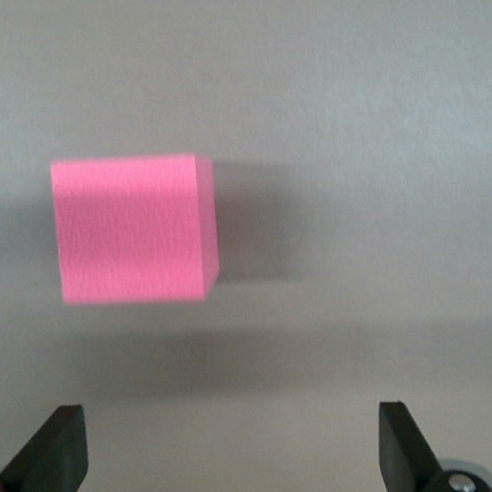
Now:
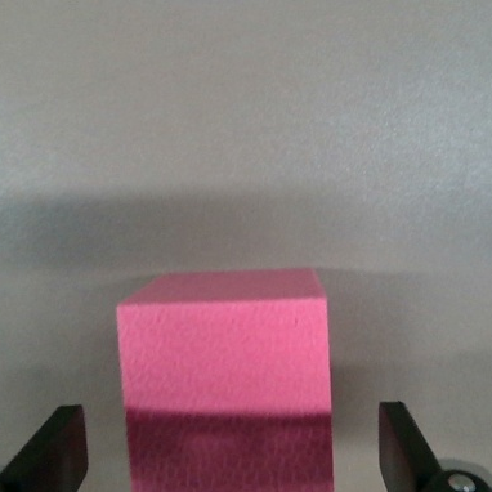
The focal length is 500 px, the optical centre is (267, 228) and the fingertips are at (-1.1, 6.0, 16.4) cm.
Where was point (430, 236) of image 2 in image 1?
[305, 133]
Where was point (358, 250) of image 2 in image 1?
[247, 143]
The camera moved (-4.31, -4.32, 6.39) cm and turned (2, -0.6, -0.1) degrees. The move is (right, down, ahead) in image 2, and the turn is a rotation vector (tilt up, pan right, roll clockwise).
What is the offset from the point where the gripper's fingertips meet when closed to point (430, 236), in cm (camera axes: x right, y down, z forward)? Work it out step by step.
In image 1: (305, 133)
Lens distortion: small
Corrected for the turn = (305, 133) rotated by (-2, 0.6, 0.1) degrees = (310, 151)
Disparity in x = 310 − 430 = -120 px
Pixels from centre = 310 − 267 = 43 px
Depth = (focal length × move right − pixels from centre × move ahead) ÷ disparity = (500 × (-4.31) − 43 × 6.39) ÷ (-120) = (-2155 − 274.77) ÷ (-120) = -2429.77 ÷ (-120) = 20.2 cm
Right of the camera = (x − centre x) × depth ÷ focal length = (430 − 267) × 20.2 ÷ 500 = 6.6 cm
Down from the camera = (y − centre y) × depth ÷ focal length = (236 − 228) × 20.2 ÷ 500 = 0.3 cm
From the fingertips = (right, down, depth) − fingertips = (6.6, 0.3, 20.2) − (-1.1, 6.0, 16.4) = (7.7, -5.7, 3.8) cm
If I closed now, would that point be between the fingertips? no
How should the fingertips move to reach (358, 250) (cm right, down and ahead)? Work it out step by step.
In image 1: (247, 143)
Lens distortion: small
Corrected for the turn = (247, 143) rotated by (-2, 0.6, 0.1) degrees = (252, 161)
Disparity in x = 252 − 358 = -106 px
Pixels from centre = 252 − 267 = -15 px
Depth = (focal length × move right − pixels from centre × move ahead) ÷ disparity = (500 × (-4.31) − (-15) × 6.39) ÷ (-106) = (-2155 − (-95.85)) ÷ (-106) = -2059.15 ÷ (-106) = 19.4 cm
Right of the camera = (x − centre x) × depth ÷ focal length = (358 − 267) × 19.4 ÷ 500 = 3.5 cm
Down from the camera = (y − centre y) × depth ÷ focal length = (250 − 228) × 19.4 ÷ 500 = 0.9 cm
From the fingertips = (right, down, depth) − fingertips = (3.5, 0.9, 19.4) − (-1.1, 6.0, 16.4) = (4.6, -5.1, 3.0) cm
If I closed now, would that point be between the fingertips? no
